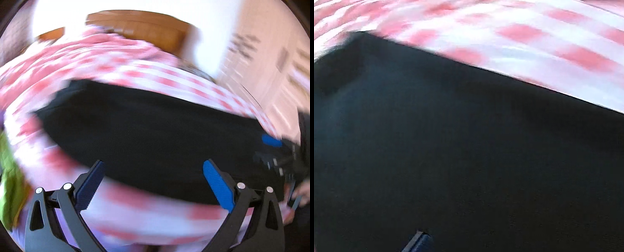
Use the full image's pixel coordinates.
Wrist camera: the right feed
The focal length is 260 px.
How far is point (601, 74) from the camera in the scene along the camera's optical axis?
0.263 metres

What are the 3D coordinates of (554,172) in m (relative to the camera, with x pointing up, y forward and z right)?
(-0.033, 0.176, 0.060)

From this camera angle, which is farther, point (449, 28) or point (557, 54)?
point (449, 28)

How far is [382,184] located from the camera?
0.656 ft

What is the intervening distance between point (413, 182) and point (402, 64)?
0.174 metres

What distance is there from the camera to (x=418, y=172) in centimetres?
20.2

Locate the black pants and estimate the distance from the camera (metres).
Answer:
(527, 158), 0.190 metres

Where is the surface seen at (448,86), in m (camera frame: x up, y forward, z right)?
(0.042, 0.272, -0.023)

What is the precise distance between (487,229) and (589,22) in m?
0.372

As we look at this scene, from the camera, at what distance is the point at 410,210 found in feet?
0.588

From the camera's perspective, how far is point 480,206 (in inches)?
6.72

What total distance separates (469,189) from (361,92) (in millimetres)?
206

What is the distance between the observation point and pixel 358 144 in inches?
9.51

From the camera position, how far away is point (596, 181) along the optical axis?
162 millimetres

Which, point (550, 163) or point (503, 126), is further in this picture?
point (503, 126)

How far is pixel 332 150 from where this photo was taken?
0.244 m

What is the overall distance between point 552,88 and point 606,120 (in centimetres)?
7.3

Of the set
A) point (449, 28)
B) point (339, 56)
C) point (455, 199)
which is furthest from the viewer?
point (449, 28)
